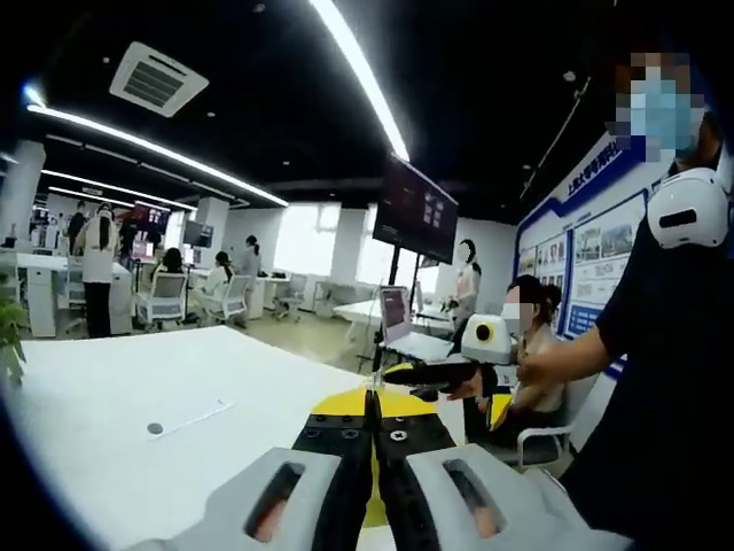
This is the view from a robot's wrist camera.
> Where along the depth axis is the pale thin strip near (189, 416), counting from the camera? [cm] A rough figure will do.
37 centimeters
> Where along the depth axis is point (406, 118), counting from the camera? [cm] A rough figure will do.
227 centimeters
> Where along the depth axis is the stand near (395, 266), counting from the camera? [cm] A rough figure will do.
113 centimeters
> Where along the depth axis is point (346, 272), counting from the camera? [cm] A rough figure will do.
517 centimeters
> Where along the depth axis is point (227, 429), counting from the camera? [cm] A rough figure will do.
38 centimeters
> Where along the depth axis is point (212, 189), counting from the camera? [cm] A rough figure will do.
478 centimeters
